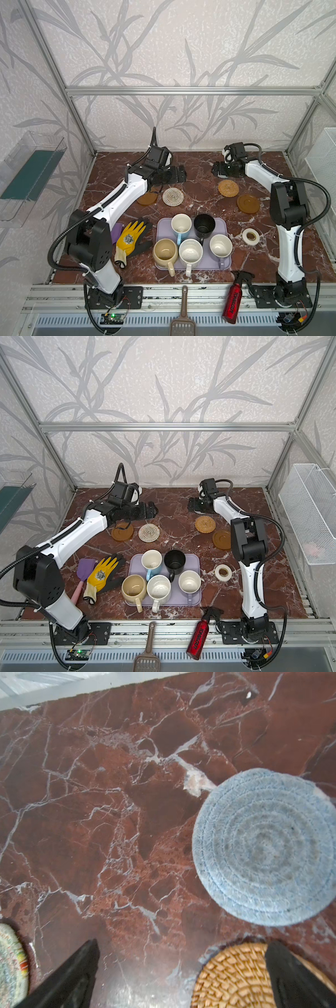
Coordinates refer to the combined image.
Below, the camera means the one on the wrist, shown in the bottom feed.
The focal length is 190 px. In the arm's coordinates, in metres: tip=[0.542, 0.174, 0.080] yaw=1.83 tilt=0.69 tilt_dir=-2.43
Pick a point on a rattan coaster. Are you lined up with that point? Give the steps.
Rattan coaster: at (234, 974)
Spot straight below the gripper: (204, 918)
Error right in the image ≈ 0.023 m
Error up in the image ≈ -0.035 m
Image right, in the arm's axes = (cos(yaw), sin(yaw)) = (cos(1.83), sin(1.83)) = (-0.256, 0.967)
Image up, in the arm's axes = (-sin(yaw), cos(yaw)) = (-0.967, -0.256)
Move = error right × image right + error up × image up = 0.023 × (-0.256, 0.967) + (-0.035) × (-0.967, -0.256) = (0.028, 0.031) m
New position = tip + move = (0.542, 0.174) + (0.028, 0.031) = (0.570, 0.205) m
Length of the move = √(0.028² + 0.031²) = 0.042 m
Lined up (within 0.02 m)? 0.042 ≥ 0.02, so no
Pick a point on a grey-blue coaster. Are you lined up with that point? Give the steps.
Grey-blue coaster: at (271, 846)
Spot straight below the gripper: (204, 918)
Error right in the image ≈ 0.052 m
Error up in the image ≈ 0.051 m
Image right, in the arm's axes = (cos(yaw), sin(yaw)) = (cos(1.83), sin(1.83)) = (-0.256, 0.967)
Image up, in the arm's axes = (-sin(yaw), cos(yaw)) = (-0.967, -0.256)
Move = error right × image right + error up × image up = 0.052 × (-0.256, 0.967) + 0.051 × (-0.967, -0.256) = (-0.063, 0.037) m
New position = tip + move = (0.542, 0.174) + (-0.063, 0.037) = (0.479, 0.211) m
Length of the move = √((-0.063)² + 0.037²) = 0.073 m
Lined up (within 0.02 m)? 0.073 ≥ 0.02, so no
